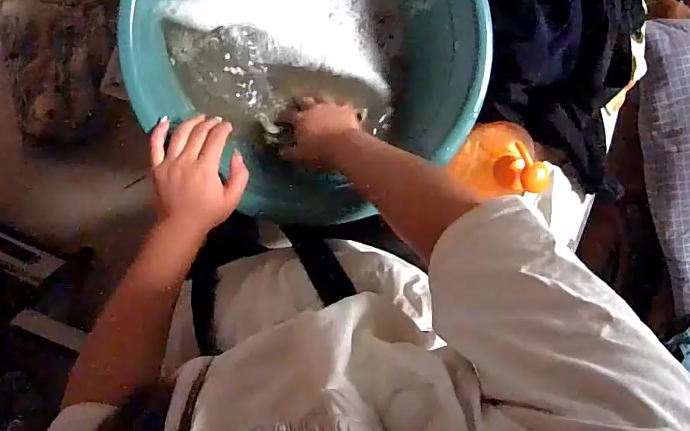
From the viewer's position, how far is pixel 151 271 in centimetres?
42.3

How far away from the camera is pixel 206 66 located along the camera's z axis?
52.8cm

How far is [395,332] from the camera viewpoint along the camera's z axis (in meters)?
0.298

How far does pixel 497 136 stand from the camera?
526 mm

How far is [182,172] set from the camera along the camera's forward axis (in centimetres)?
43.5

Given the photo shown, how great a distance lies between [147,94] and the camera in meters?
0.446

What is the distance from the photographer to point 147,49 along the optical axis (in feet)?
1.486

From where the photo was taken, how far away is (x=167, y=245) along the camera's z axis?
1.405ft

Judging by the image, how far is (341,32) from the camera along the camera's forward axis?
23.62 inches
